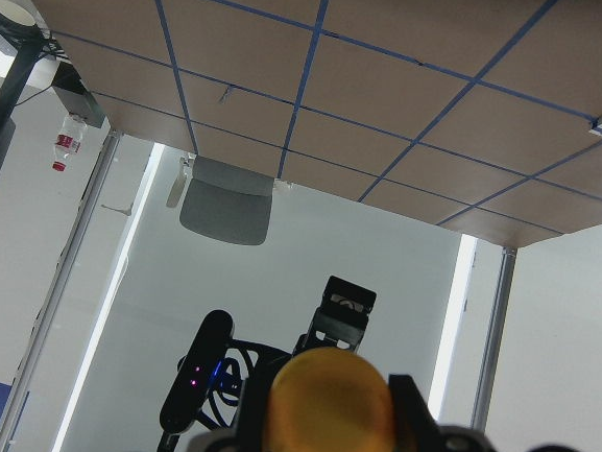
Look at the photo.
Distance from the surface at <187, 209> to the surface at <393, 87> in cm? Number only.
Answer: 160.8
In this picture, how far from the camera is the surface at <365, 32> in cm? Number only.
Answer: 66.2
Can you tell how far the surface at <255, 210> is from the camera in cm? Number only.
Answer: 223.3
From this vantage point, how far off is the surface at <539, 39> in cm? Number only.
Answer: 58.7
